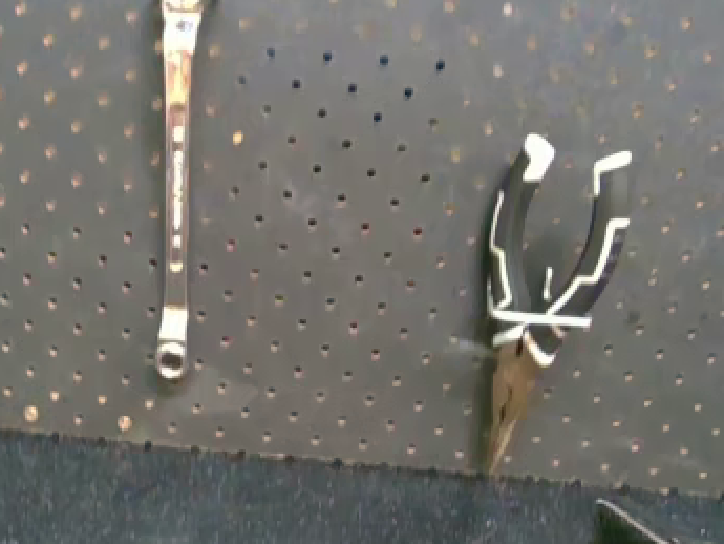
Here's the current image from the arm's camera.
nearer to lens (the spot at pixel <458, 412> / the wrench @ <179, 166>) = wrench @ <179, 166>
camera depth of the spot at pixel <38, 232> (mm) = 321
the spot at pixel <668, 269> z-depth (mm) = 358
